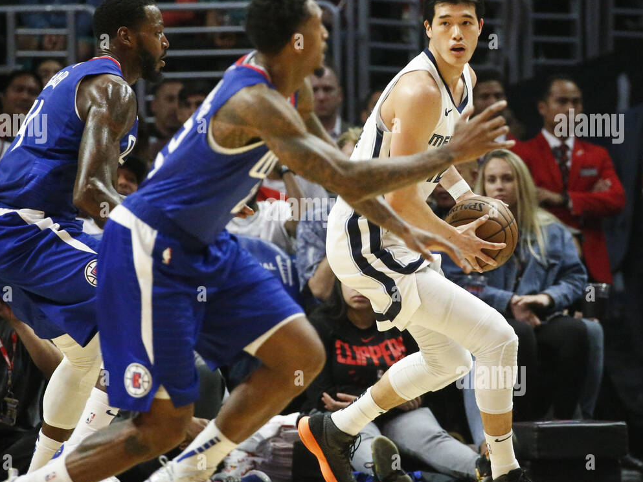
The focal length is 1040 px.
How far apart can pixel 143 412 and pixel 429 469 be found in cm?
277

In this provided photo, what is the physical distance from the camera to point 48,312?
13.8ft

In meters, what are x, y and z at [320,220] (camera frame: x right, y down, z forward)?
(0.00, -0.12, 6.39)

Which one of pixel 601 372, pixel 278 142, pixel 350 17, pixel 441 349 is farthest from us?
pixel 350 17

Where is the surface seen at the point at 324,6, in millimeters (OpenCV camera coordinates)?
(25, -1799, 7931)

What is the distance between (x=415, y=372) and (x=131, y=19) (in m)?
1.98

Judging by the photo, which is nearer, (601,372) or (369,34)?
(601,372)

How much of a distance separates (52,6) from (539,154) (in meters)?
3.75

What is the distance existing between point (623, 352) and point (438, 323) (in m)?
3.85

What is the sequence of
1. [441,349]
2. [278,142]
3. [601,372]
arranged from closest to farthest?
[278,142]
[441,349]
[601,372]

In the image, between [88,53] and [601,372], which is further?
[88,53]

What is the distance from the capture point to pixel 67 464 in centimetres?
357

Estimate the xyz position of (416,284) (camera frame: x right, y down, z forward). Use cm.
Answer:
(41, 19, 450)

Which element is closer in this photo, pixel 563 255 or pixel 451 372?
pixel 451 372

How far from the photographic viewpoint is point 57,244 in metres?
4.19

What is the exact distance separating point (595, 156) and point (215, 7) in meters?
3.00

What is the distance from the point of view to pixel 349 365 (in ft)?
19.0

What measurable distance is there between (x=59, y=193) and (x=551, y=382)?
10.9ft

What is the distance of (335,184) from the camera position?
3.40 meters

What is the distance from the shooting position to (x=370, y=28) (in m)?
8.57

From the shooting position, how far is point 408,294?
4485 mm

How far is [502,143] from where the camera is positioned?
354 cm

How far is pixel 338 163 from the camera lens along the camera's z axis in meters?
3.39
